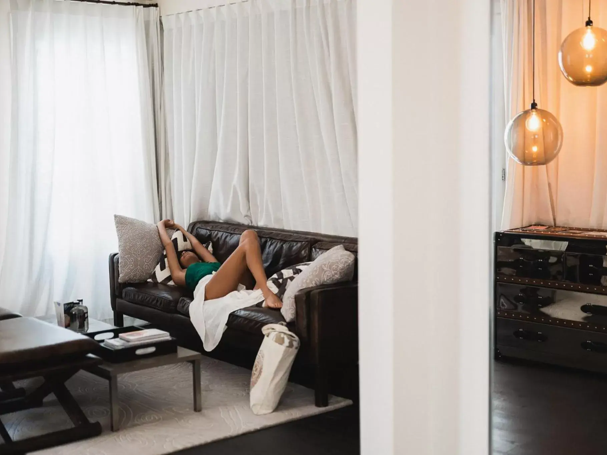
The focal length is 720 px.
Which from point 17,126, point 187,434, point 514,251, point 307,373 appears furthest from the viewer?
point 17,126

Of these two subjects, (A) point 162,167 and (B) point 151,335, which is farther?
(A) point 162,167

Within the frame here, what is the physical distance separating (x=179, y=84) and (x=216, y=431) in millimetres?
3554

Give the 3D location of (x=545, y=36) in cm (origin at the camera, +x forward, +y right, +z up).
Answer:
(210, 71, 56)

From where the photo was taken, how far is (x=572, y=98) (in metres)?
2.06

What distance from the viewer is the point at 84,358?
3.47 metres

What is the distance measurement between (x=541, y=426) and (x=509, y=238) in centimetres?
66

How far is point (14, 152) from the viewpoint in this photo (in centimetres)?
573

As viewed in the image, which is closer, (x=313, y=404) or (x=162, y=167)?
(x=313, y=404)

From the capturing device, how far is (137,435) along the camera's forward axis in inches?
134

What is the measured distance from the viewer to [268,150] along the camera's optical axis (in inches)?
213

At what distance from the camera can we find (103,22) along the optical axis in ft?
20.0

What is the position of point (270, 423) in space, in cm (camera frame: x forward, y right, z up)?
(354, -16, -96)

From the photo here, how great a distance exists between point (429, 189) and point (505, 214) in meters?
0.25

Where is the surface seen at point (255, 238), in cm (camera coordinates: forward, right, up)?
(472, -31, -7)

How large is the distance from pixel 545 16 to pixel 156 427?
257cm

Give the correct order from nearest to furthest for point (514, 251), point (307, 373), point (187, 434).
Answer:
point (514, 251)
point (187, 434)
point (307, 373)

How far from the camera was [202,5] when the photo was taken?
5.88 m

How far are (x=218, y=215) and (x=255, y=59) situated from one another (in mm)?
1296

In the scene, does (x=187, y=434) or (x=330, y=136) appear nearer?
(x=187, y=434)

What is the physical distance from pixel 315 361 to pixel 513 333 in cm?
158

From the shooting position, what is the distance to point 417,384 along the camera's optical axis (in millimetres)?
2311

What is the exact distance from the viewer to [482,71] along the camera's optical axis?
7.22 feet
